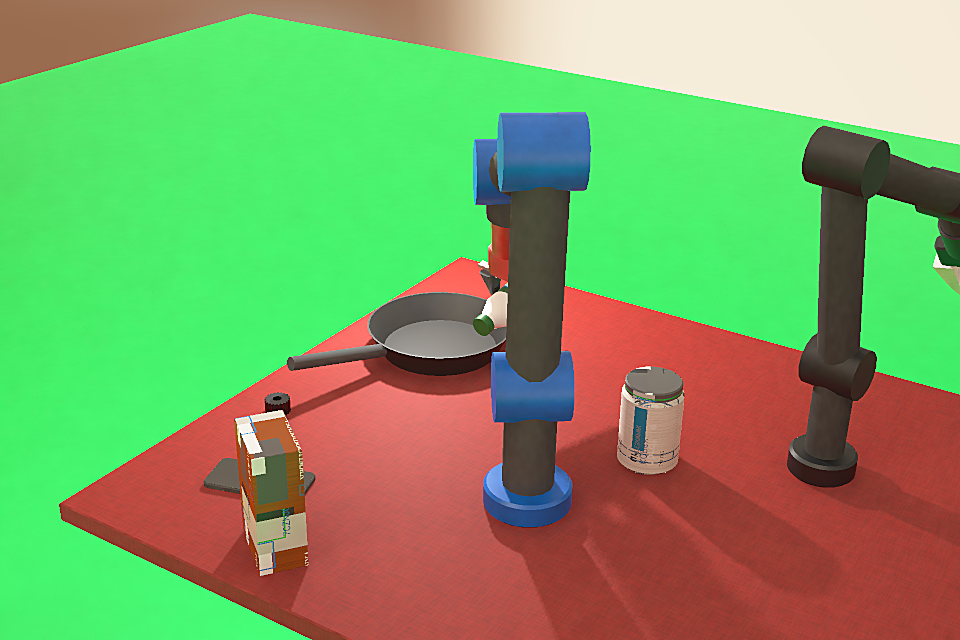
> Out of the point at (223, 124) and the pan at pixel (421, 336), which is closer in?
The pan at pixel (421, 336).
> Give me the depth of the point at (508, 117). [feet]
Approximately 4.7 feet.
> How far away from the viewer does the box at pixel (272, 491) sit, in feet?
Approximately 5.0 feet.
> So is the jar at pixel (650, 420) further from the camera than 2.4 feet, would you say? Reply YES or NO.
YES.
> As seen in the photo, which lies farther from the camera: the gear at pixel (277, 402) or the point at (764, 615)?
The gear at pixel (277, 402).
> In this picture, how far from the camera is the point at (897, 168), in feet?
Approximately 5.2 feet.
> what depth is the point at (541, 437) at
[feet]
Approximately 5.3 feet.
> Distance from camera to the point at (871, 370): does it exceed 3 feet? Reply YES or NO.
YES.
